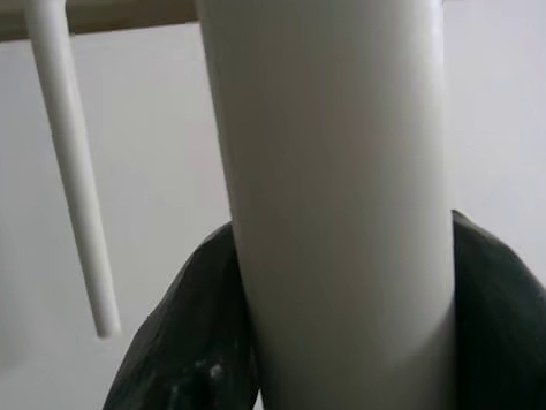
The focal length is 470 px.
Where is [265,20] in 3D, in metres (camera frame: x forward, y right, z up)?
(0.057, -0.001, 0.023)

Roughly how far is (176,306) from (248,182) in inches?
0.78

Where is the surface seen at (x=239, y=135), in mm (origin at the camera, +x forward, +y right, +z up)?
(63, -5, 9)

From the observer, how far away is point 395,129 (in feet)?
0.19

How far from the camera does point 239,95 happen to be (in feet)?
0.20

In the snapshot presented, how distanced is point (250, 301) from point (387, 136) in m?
0.03

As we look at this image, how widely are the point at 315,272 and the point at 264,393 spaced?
0.085 feet

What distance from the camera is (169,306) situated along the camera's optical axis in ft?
0.22

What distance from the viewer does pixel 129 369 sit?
63mm

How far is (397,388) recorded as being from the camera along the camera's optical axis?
0.07m

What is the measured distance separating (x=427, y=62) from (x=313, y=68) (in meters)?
0.01

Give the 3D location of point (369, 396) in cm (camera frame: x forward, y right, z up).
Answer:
(6.6, 1.3, -2.7)

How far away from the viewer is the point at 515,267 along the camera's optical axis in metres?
0.06

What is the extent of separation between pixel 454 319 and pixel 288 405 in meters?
0.03

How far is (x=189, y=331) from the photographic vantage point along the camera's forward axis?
0.06 m

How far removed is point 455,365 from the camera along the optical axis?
0.07 m

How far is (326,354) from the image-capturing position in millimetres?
65

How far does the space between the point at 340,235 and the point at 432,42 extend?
0.092ft
